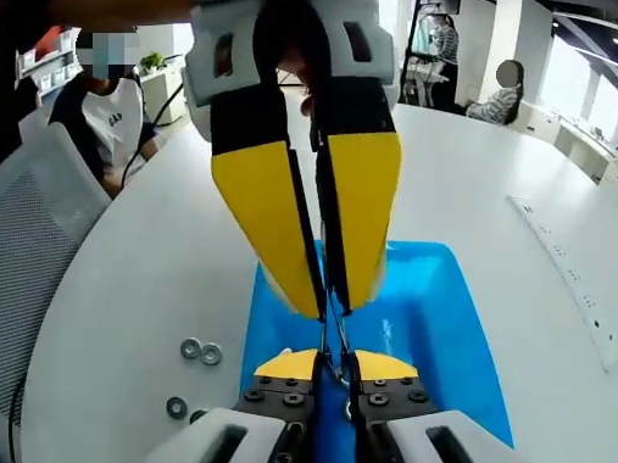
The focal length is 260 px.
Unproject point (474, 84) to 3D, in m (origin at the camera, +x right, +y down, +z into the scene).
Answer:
(2.596, -2.431, 3.027)

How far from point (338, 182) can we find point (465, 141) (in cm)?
53.1

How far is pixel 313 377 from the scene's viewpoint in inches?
3.34

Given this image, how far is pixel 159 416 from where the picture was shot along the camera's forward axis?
4.44 inches

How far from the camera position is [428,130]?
474 mm

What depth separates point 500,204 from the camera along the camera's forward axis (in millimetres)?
283

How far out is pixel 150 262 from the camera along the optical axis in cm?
20.9

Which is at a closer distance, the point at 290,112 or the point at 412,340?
the point at 412,340

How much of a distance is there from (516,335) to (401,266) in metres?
0.124

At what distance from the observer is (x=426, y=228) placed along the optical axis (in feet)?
0.800

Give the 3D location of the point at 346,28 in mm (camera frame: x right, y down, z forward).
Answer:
(11, -76, 73)

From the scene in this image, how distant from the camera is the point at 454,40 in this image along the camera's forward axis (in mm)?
1265

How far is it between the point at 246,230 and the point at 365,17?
0.093 metres

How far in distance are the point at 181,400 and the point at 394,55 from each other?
21.0 centimetres

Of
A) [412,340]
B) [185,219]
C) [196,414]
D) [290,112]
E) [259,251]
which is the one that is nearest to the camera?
[259,251]

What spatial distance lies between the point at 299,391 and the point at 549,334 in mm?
230

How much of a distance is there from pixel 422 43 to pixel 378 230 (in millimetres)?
1912

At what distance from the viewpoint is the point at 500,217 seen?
0.857ft

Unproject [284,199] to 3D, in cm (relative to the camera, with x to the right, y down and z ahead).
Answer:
(-0.6, -0.8, 6.2)

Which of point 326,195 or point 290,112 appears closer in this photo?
point 326,195

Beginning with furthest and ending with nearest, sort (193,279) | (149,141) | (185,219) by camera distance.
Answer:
1. (149,141)
2. (185,219)
3. (193,279)

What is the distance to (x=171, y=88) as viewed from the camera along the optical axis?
2511 millimetres

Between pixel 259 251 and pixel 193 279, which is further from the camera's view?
pixel 193 279
